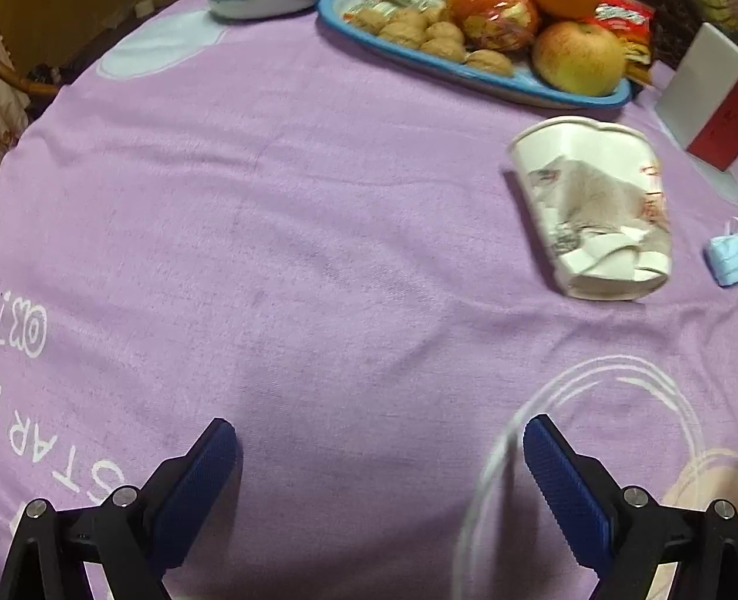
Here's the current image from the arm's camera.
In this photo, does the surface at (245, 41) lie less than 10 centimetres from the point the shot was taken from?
No

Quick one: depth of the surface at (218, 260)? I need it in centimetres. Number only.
15.3

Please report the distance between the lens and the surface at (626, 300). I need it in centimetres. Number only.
15.3

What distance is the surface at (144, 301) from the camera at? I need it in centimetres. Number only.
14.2

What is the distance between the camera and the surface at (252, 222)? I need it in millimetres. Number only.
162

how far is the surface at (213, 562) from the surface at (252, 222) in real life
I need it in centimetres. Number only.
14.7

